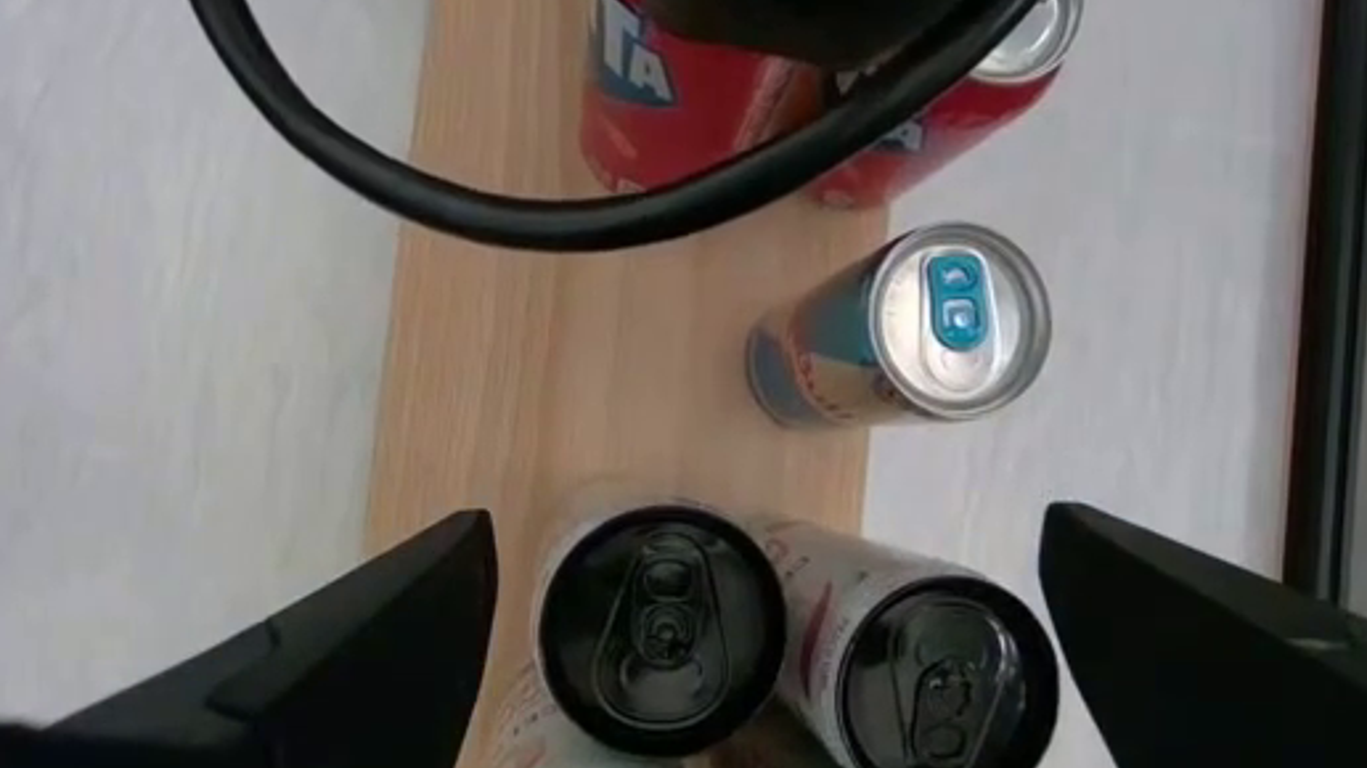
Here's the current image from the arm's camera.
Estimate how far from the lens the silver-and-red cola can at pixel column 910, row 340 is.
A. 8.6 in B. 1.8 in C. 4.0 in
A. 8.6 in
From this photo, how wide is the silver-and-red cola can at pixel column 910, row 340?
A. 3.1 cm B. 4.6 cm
B. 4.6 cm
